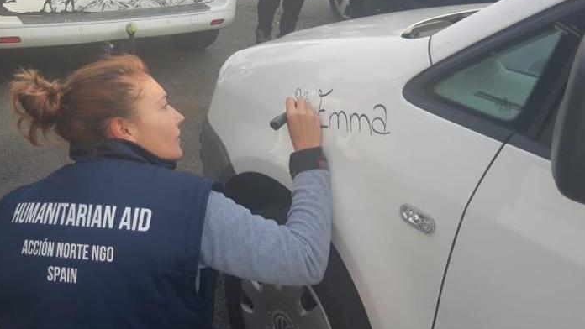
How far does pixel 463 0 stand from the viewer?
13.6 ft

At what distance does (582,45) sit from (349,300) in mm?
938

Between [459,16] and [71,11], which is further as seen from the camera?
[71,11]

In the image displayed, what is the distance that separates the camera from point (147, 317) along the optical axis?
1.54 metres

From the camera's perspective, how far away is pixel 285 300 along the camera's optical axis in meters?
2.08

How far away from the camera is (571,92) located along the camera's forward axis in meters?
1.16

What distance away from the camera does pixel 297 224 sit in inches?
65.9

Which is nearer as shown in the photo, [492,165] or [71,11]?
[492,165]

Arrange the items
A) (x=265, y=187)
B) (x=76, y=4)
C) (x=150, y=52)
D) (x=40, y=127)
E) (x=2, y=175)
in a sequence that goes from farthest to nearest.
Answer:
(x=150, y=52), (x=76, y=4), (x=2, y=175), (x=265, y=187), (x=40, y=127)

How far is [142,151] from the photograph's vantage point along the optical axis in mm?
1678

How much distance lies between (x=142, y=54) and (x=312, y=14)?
2572 mm

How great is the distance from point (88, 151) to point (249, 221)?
422mm

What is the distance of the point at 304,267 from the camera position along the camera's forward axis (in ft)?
5.25

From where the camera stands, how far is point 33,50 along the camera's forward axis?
228 inches

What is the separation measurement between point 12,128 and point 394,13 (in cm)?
274

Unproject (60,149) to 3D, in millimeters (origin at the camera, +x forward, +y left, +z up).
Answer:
(4142, 1393, 89)

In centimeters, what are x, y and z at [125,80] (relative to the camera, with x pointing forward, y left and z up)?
(168, 41, 21)

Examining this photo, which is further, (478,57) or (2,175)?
(2,175)

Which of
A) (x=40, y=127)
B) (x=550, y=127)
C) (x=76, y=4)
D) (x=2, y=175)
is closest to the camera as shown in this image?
(x=550, y=127)

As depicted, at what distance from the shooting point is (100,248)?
4.83 feet

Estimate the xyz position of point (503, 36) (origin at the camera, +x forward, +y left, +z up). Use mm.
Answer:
(1560, -483, 293)

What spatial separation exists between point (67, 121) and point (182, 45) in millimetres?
4439

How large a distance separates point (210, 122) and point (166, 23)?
270 centimetres
